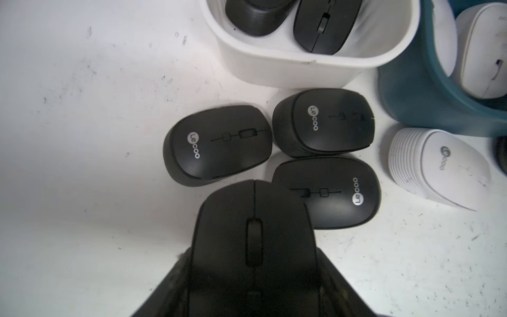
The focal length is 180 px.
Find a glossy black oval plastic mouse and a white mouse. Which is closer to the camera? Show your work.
Glossy black oval plastic mouse: pixel (323, 120), depth ≈ 15.1 cm
White mouse: pixel (444, 24), depth ≈ 17.4 cm
Depths: 15.1 < 17.4
Closer: glossy black oval plastic mouse
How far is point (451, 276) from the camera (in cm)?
16.8
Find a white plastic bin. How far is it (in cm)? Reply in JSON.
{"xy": [268, 61], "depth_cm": 12.9}
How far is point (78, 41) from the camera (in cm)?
18.4
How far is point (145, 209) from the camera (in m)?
0.164
